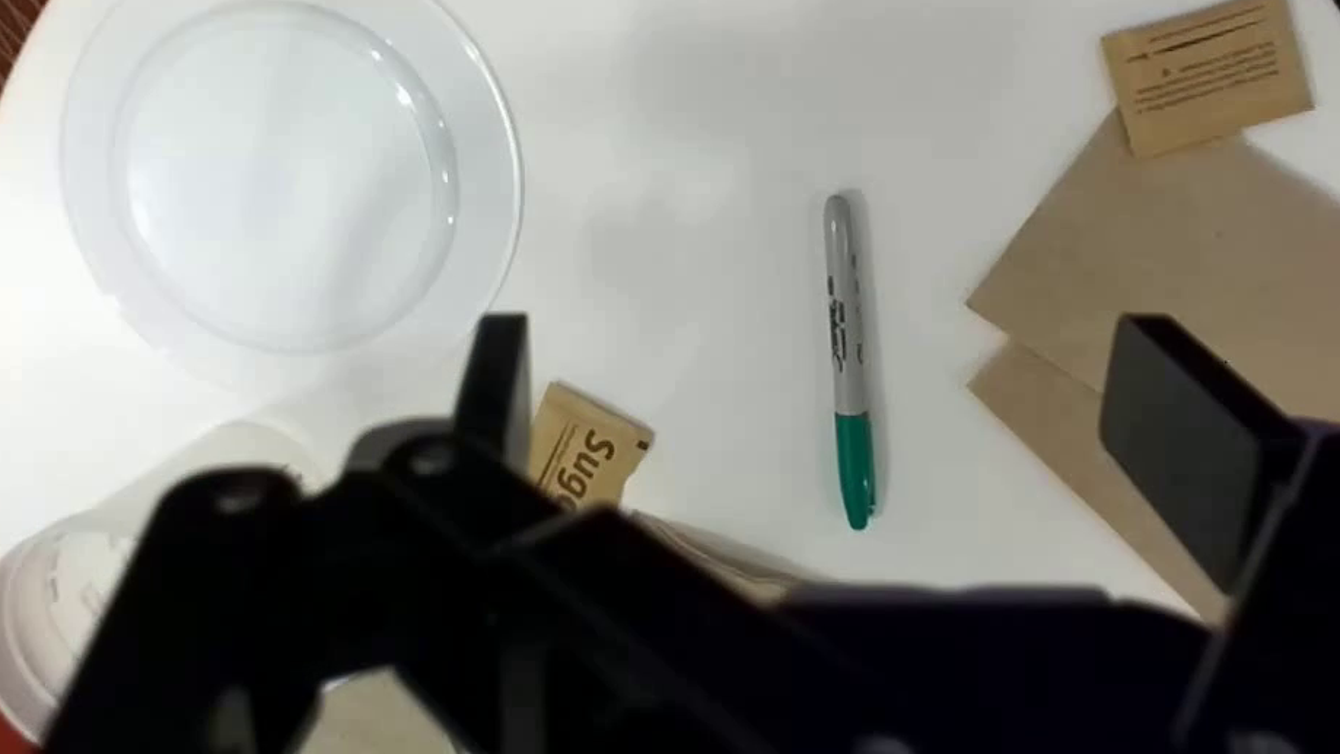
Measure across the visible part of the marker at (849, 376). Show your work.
Actual size ≈ 13.9 cm
Edge pixels: (836, 194), (860, 529)
Size in pixels = √((860 − 836)² + (529 − 194)²) = 336 px
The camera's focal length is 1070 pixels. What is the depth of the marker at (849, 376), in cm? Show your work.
Depth = focal length × actual size / size in pixels = 1070 × 13.9 / 336 = 44.3 cm
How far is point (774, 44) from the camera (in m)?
0.403
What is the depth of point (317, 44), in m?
0.415
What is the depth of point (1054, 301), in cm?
41.4
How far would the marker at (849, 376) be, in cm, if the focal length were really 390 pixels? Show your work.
Depth = focal length × actual size / size in pixels = 390 × 13.9 / 336 = 16.1 cm
